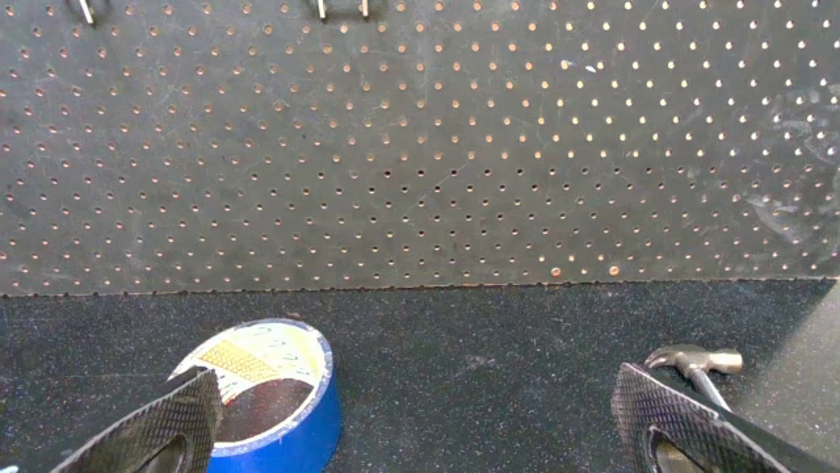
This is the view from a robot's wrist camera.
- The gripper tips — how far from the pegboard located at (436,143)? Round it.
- approximately 0.25 metres
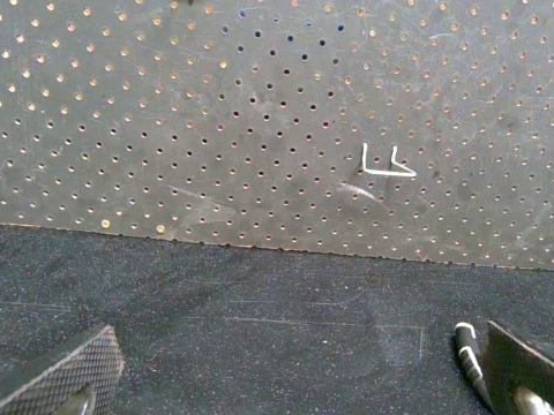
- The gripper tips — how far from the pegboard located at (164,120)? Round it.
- approximately 0.27 metres
